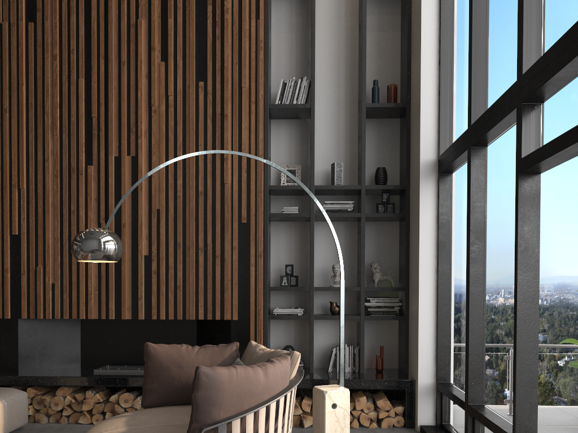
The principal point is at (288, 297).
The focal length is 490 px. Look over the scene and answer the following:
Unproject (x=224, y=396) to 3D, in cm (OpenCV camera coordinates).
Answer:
(-36, 56, 276)

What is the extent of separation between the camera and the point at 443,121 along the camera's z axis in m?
4.46

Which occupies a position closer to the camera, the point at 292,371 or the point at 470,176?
the point at 292,371

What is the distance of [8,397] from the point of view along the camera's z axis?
435 centimetres

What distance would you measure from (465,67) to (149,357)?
11.4ft

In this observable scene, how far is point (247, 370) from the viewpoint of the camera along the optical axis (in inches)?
113

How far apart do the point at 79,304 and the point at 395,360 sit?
3.30 meters

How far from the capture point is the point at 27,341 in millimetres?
5026

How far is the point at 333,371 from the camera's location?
5082 millimetres

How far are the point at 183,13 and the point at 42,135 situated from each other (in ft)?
6.03

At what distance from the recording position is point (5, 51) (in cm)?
487

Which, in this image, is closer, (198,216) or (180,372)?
(180,372)

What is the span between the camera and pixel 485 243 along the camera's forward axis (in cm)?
360

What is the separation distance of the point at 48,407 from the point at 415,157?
4.27m

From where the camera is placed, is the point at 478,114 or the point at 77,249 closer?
the point at 77,249

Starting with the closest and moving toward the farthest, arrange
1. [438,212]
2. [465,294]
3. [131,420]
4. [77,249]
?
[77,249]
[131,420]
[465,294]
[438,212]

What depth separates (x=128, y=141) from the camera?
192 inches

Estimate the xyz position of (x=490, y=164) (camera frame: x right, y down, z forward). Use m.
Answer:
(1.43, -0.94, 3.52)

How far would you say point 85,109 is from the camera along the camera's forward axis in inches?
192

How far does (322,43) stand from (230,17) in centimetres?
104

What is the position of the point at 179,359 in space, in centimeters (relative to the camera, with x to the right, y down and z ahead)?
(-85, 49, 381)

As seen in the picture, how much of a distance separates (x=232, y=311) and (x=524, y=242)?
2.83 metres

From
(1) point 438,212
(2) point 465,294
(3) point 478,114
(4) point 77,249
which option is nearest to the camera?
(4) point 77,249
